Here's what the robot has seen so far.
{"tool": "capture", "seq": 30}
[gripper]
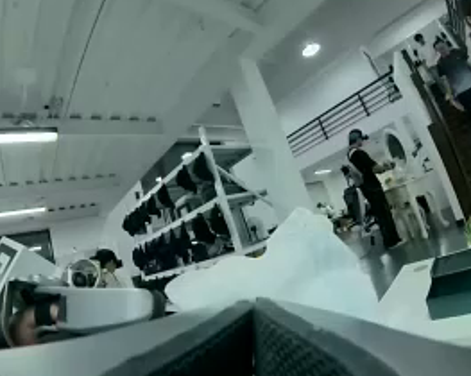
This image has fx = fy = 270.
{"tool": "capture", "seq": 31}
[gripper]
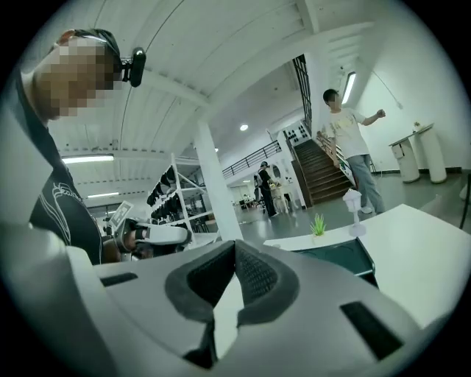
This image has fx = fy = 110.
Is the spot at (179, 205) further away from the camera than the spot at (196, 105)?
No
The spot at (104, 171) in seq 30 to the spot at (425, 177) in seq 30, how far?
Approximately 15.9 feet.
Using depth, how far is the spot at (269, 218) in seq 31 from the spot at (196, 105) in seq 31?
Roughly 10.4 feet.
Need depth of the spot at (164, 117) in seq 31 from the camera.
Approximately 5.4 feet.
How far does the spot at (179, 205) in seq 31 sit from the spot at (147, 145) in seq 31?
Somewhere around 6.2 feet.
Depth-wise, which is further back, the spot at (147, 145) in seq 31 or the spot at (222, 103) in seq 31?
My answer is the spot at (147, 145) in seq 31.
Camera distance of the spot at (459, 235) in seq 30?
7.7 feet from the camera.
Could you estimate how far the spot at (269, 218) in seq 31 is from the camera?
Its depth is about 9.8 feet.
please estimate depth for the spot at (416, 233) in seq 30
Looks like 10.4 feet.
